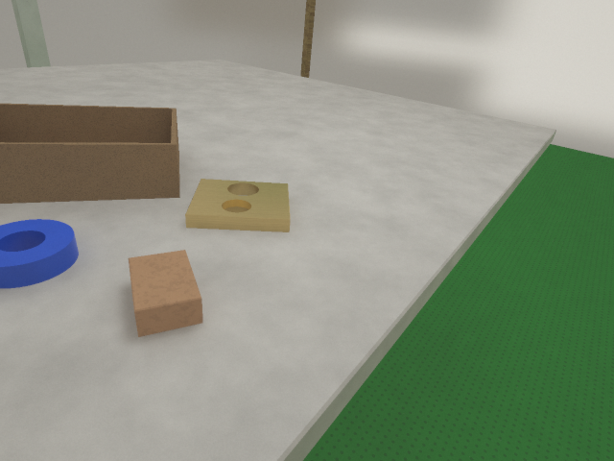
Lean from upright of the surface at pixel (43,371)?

90°

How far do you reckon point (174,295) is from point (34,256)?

0.119 m

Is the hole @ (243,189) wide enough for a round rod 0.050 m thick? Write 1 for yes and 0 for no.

0

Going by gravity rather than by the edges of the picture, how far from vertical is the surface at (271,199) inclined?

90°

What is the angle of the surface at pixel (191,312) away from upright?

0°

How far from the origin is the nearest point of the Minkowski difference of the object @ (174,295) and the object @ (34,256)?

0.055 m

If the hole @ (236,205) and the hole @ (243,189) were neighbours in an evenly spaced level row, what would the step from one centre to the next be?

0.043 m

